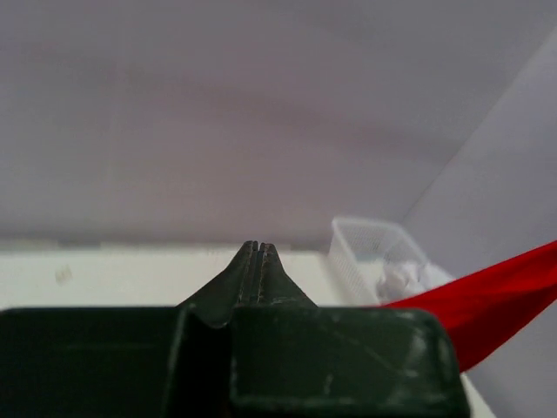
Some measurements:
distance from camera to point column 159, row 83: 21.0 in.
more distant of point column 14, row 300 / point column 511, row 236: Point column 511, row 236.
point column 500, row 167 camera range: 31.6 in.
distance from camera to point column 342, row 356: 1.3 in.
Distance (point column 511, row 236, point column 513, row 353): 10.3 in.
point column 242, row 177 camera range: 28.3 in.
